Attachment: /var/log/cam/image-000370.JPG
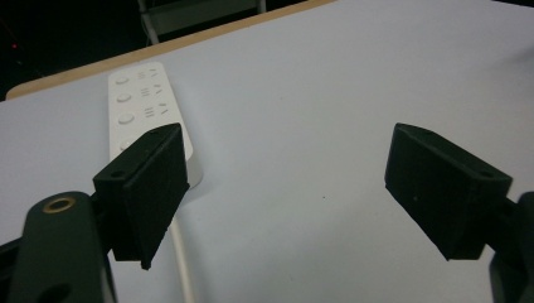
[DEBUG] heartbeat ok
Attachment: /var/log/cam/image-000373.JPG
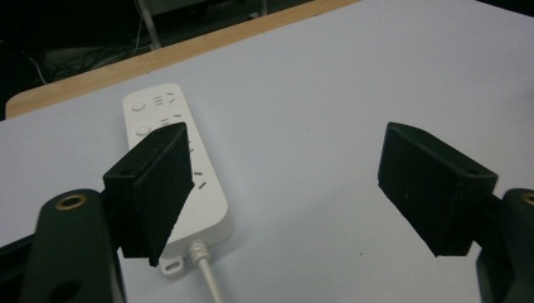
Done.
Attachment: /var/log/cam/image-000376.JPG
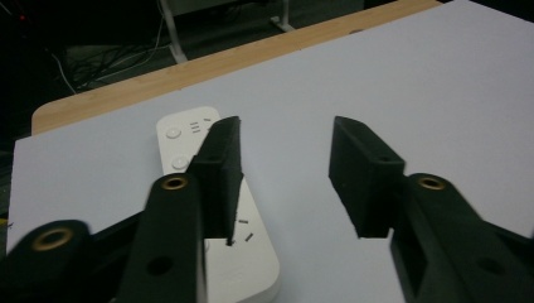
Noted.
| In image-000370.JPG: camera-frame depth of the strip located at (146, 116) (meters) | 0.257 |
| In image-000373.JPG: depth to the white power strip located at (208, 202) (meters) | 0.221 |
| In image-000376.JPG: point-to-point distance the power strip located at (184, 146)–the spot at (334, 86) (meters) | 0.228 |
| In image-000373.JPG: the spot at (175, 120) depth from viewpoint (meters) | 0.287 |
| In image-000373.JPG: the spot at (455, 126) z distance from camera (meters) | 0.310 |
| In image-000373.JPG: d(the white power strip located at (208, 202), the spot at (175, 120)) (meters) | 0.110 |
